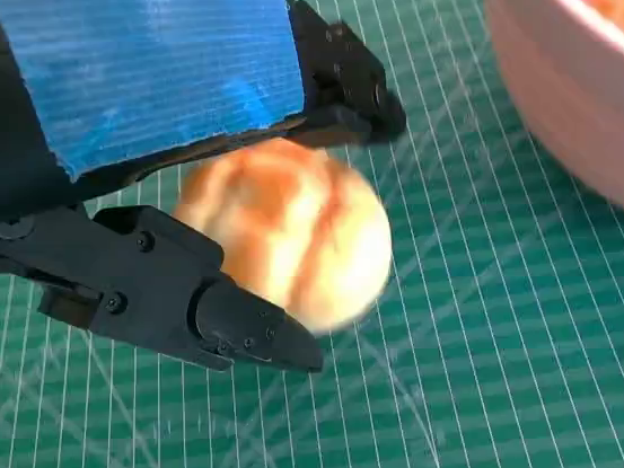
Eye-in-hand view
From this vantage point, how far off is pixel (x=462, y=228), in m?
Approximately 0.178 metres.
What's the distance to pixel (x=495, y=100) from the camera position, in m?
Approximately 0.200 metres.
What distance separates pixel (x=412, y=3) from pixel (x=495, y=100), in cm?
Approximately 7.3 centimetres.
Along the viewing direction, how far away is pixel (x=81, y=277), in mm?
Approximately 72 millimetres.
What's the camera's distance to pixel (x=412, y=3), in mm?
Approximately 230 millimetres.
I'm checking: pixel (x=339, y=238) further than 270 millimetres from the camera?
Nope.
